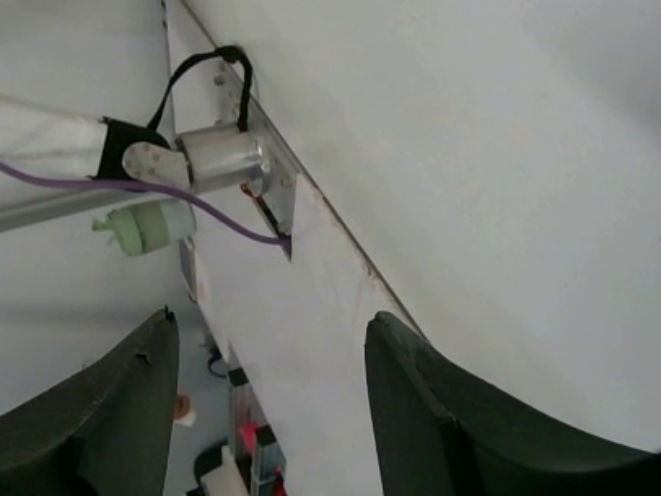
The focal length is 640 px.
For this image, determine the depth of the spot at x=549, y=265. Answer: Around 0.328 metres
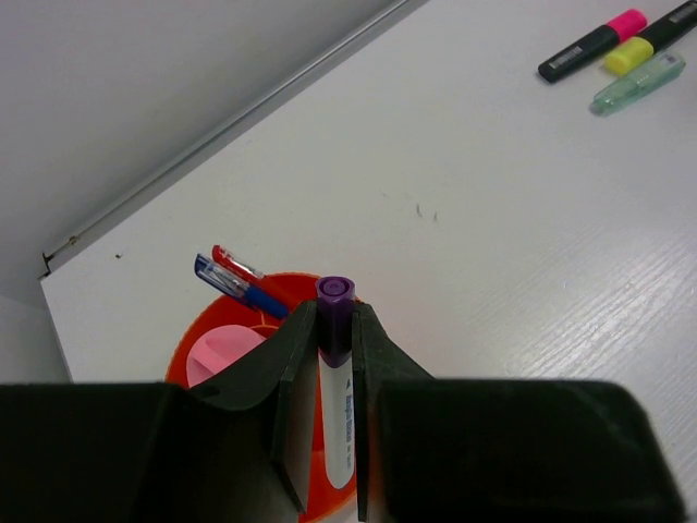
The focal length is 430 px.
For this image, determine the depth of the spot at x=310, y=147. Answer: Around 0.449 metres
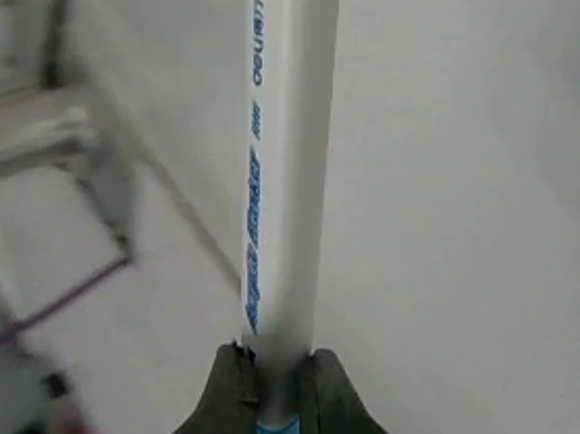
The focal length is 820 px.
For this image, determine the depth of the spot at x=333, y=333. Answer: Around 0.402 metres
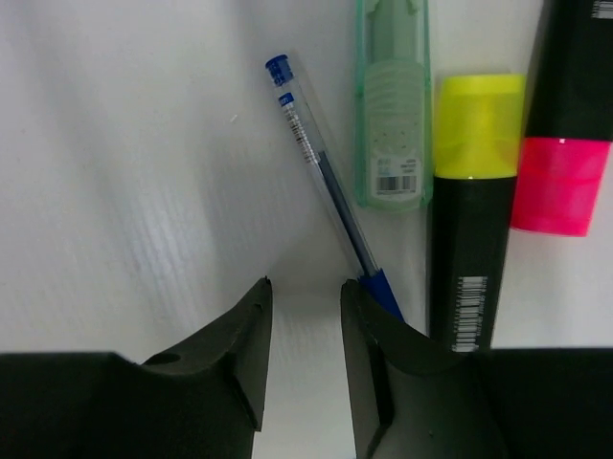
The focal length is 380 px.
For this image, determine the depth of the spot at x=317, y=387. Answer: Around 0.163 metres
